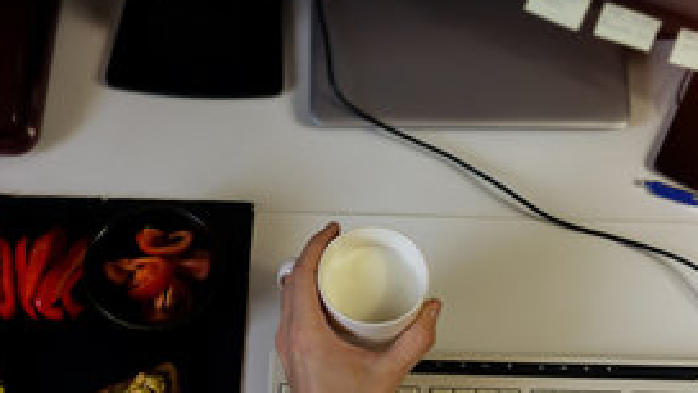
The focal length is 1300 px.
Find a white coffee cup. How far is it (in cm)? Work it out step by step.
Position in the image: (370, 283)
Edges: (322, 253), (419, 309)
Size in pixels = √((419 − 322)² + (309 − 253)²) = 112 px
Actual size ≈ 8.7 cm
Distance from the camera = focal length × actual size ÷ size in pixels = 1300 × 8.7 ÷ 112 = 101.0 cm
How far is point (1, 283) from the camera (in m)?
1.071
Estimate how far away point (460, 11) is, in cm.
117.3
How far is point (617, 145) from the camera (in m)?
1.166
